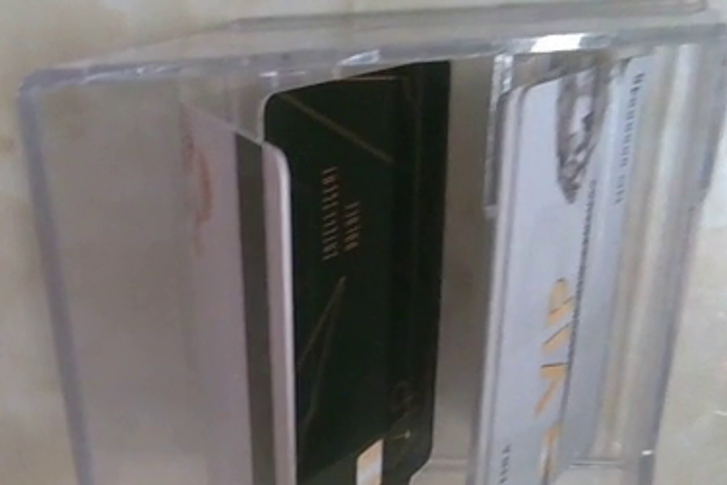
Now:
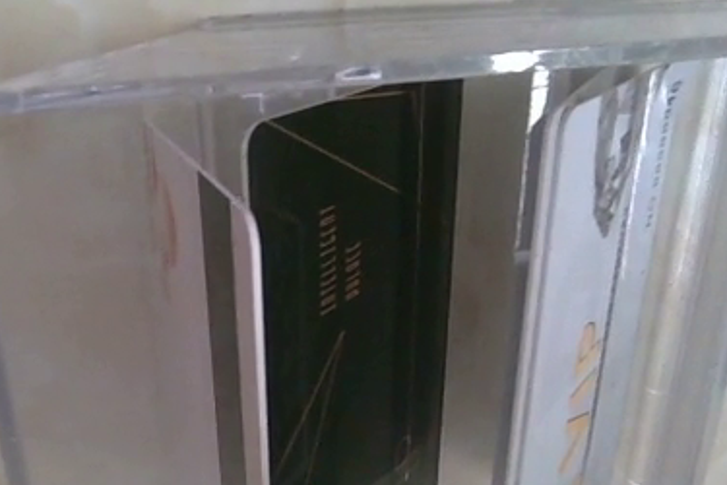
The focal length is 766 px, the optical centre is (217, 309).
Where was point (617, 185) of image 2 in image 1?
[581, 159]
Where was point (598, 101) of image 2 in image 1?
[557, 83]
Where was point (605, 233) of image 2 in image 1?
[571, 200]
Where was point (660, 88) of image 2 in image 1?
[622, 79]
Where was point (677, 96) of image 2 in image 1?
[641, 87]
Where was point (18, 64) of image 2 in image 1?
[72, 60]
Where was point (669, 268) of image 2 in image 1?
[643, 243]
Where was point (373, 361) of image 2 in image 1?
[374, 315]
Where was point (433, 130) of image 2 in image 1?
[429, 117]
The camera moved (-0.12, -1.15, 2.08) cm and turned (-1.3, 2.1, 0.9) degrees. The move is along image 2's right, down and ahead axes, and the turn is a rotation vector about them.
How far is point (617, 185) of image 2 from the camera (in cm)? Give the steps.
Same point in image 1: (581, 159)
Lens distortion: small
Without the rotation = (581, 159) rotated by (1.3, -2.1, -0.9) degrees = (546, 138)
Disparity in x = 546 - 617 = -71 px
Pixels from centre = 546 - 217 = 329 px
Depth = (focal length * move right - pixels from centre * move ahead) / disparity = (766 * (-0.12) - 329 * 2.08) / (-71) = (-91.92 - 684.32) / (-71) = -776.24 / (-71) = 10.9 cm
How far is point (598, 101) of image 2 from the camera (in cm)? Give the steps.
Same point in image 1: (557, 83)
Lens distortion: small
Without the rotation = (557, 83) rotated by (1.3, -2.1, -0.9) degrees = (522, 63)
Disparity in x = 522 - 598 = -76 px
Pixels from centre = 522 - 217 = 305 px
Depth = (focal length * move right - pixels from centre * move ahead) / disparity = (766 * (-0.12) - 305 * 2.08) / (-76) = (-91.92 - 634.4) / (-76) = -726.32 / (-76) = 9.6 cm
